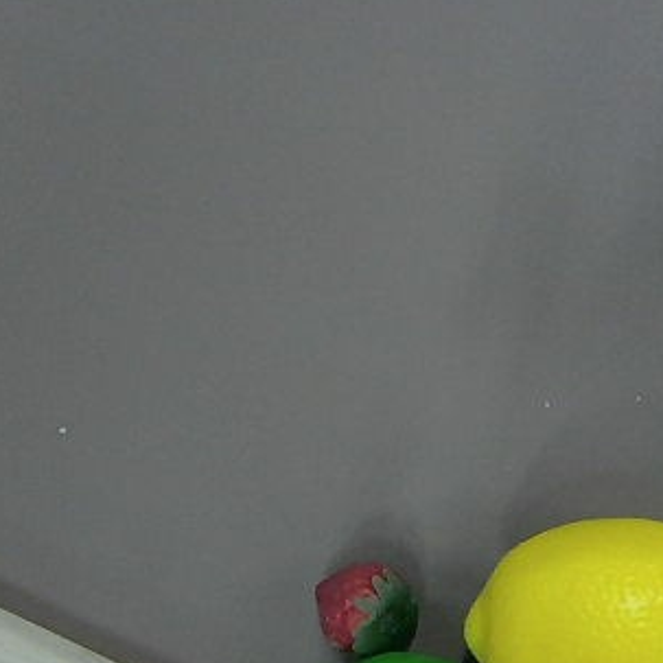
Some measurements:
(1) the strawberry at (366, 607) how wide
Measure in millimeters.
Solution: I'd say 31 mm.
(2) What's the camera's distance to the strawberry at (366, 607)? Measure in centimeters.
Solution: Roughly 33.1 cm from the viewpoint.
